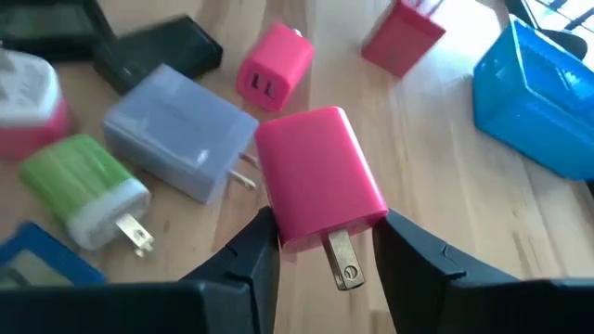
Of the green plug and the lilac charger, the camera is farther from the lilac charger.
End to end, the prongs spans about 17 millimetres.
